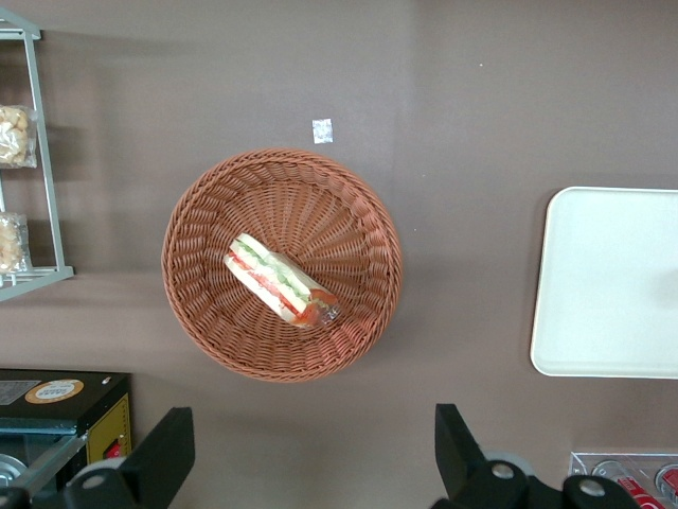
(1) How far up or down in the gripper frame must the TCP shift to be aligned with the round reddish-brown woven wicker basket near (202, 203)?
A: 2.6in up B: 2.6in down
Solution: A
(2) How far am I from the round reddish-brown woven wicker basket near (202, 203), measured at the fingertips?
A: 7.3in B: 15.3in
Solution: B
